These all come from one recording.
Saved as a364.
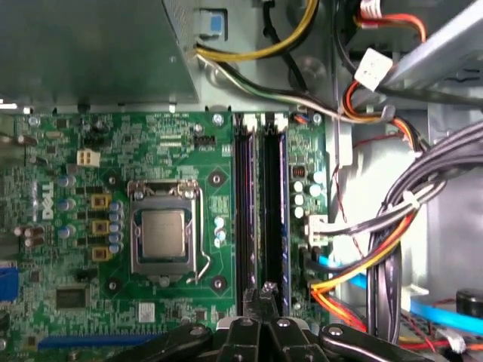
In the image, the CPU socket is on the left.
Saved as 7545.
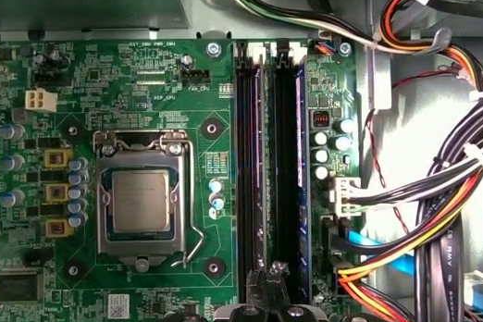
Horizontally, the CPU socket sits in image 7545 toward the left.
